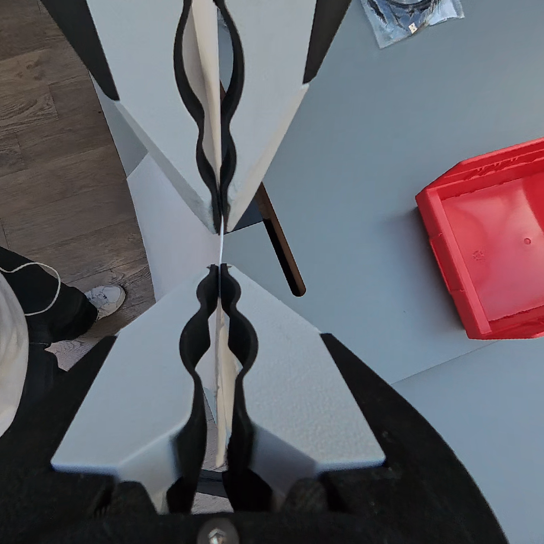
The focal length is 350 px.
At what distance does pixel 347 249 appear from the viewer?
0.514m

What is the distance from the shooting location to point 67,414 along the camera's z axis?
0.066 metres

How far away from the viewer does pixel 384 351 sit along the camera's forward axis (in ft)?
1.610

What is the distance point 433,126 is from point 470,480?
60.7 centimetres

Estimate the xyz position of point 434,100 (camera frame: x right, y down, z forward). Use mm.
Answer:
(234, -252, 592)

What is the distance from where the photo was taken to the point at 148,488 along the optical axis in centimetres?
6.3

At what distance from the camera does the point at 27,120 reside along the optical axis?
1344 mm

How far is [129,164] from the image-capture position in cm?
48.4

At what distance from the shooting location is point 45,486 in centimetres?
5.3

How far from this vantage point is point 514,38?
642 mm

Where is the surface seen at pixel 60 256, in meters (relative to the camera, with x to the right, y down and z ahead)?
(-0.826, -0.052, 1.248)

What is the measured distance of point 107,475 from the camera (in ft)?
0.184

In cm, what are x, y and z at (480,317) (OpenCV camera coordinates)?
(25.0, 6.1, 46.9)

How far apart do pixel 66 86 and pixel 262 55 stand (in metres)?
1.715
